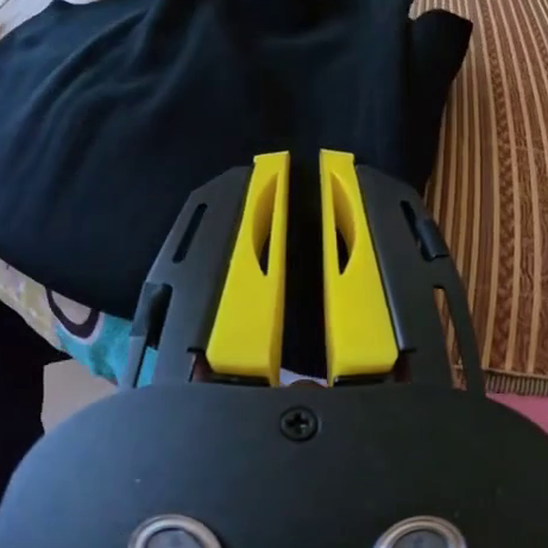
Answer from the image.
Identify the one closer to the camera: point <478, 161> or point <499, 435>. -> point <499, 435>
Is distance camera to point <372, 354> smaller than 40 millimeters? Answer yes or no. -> No
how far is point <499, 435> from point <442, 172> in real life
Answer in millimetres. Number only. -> 191
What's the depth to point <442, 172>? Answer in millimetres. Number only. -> 197
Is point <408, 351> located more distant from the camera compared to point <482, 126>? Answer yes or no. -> No
